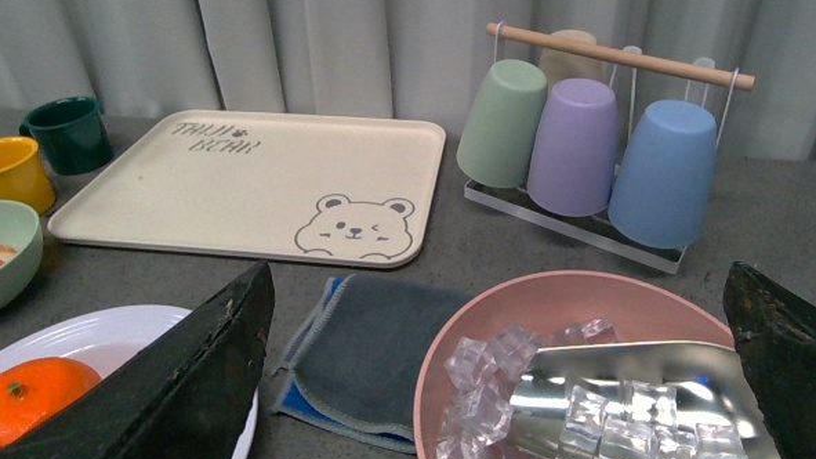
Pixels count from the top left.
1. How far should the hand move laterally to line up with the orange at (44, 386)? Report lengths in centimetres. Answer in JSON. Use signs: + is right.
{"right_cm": -25.2}
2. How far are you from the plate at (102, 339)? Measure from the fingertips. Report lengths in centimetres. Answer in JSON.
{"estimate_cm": 42.7}
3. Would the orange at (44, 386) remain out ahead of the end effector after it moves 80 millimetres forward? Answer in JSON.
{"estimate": true}
